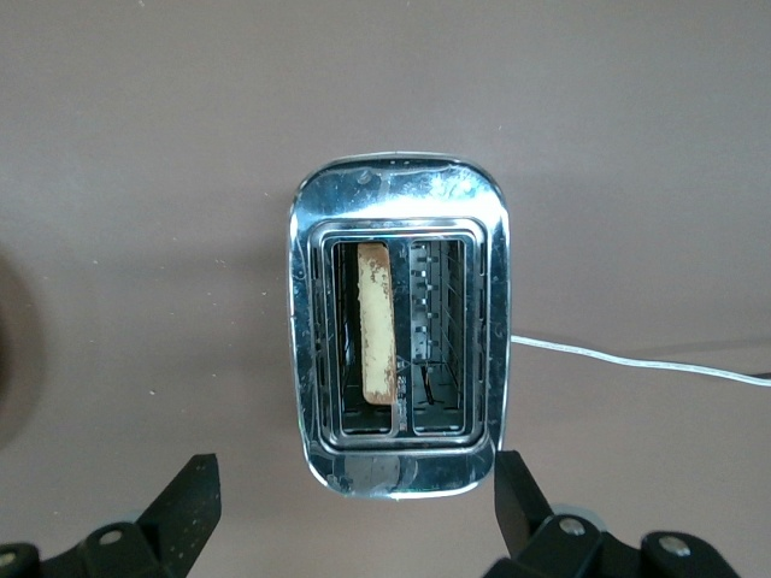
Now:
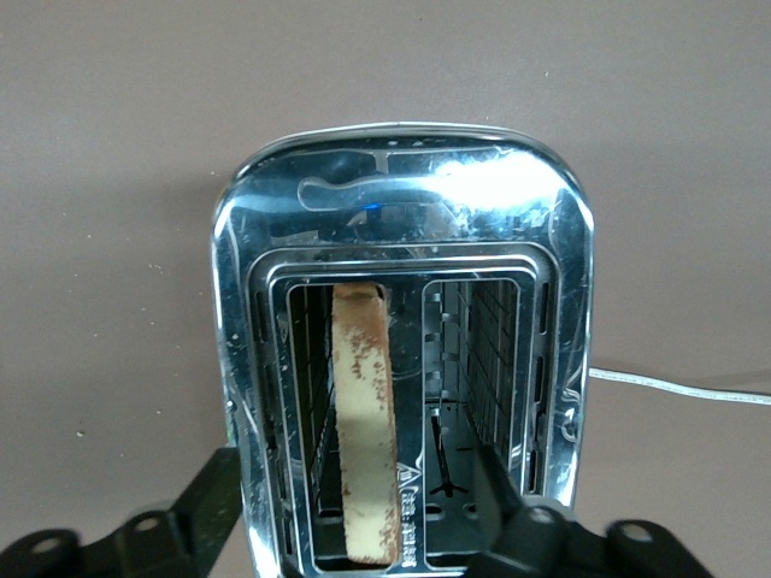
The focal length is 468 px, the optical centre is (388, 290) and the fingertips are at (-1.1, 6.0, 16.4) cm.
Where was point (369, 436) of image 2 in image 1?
[379, 312]
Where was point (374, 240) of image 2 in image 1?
[382, 216]
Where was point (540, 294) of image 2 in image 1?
[478, 249]
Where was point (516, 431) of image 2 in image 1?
[468, 335]
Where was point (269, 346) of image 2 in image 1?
[319, 281]
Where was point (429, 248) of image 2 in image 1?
[413, 221]
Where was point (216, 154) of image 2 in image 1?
[269, 182]
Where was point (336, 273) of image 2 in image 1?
[360, 236]
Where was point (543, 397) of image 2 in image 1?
[484, 314]
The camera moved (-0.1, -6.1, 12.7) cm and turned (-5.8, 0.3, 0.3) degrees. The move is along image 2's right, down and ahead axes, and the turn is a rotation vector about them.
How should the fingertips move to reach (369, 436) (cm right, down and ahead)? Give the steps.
Match in image 1: (379, 312)
Lens distortion: small
With the camera's turn undone = (379, 312) rotated by (5.8, -0.3, -0.3) degrees = (377, 265)
Disparity in y = 265 − 436 = -171 px
Pixels from centre = 265 − 290 = -25 px
Depth = (focal length × move down − pixels from centre × move ahead) / disparity = (468 × (-6.1) − (-25) × 12.7) / (-171) = (-2854.8 − (-317.5)) / (-171) = -2537.3 / (-171) = 14.8 cm
Right of the camera = (x − centre x) × depth / focal length = (369 − 388) × 14.8 / 468 = -0.6 cm
Down from the camera = (y − centre y) × depth / focal length = (436 − 290) × 14.8 / 468 = 4.6 cm
From the fingertips = (right, down, depth) − fingertips = (-0.6, 4.6, 14.8) − (-1.1, 6.0, 16.4) = (0.5, -1.4, -1.6) cm
Between the fingers? maybe
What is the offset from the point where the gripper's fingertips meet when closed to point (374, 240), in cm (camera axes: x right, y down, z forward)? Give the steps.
Match in image 1: (382, 216)
Lens distortion: small
With the camera's turn undone = (382, 216) rotated by (5.8, -0.3, -0.3) degrees = (379, 167)
Disparity in y = 167 − 240 = -73 px
Pixels from centre = 167 − 290 = -123 px
Depth = (focal length × move down − pixels from centre × move ahead) / disparity = (468 × (-6.1) − (-123) × 12.7) / (-73) = (-2854.8 − (-1562.1)) / (-73) = -1292.7 / (-73) = 17.7 cm
Right of the camera = (x − centre x) × depth / focal length = (374 − 388) × 17.7 / 468 = -0.5 cm
Down from the camera = (y − centre y) × depth / focal length = (240 − 290) × 17.7 / 468 = -1.9 cm
From the fingertips = (right, down, depth) − fingertips = (-0.5, -1.9, 17.7) − (-1.1, 6.0, 16.4) = (0.6, -7.9, 1.3) cm
Between the fingers? no
